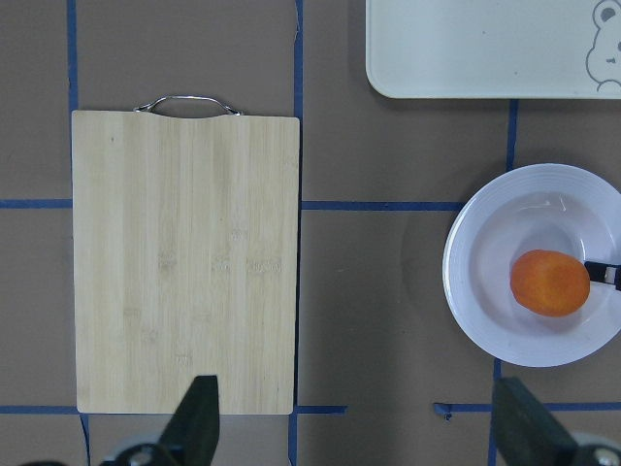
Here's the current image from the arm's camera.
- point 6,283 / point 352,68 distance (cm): 45.3
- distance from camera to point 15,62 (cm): 47.9
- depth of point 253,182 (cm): 49.3
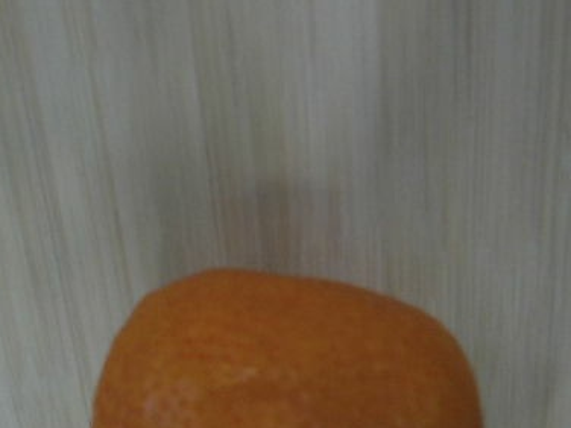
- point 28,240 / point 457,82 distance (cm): 10.6
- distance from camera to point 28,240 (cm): 16.7
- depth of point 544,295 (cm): 17.0
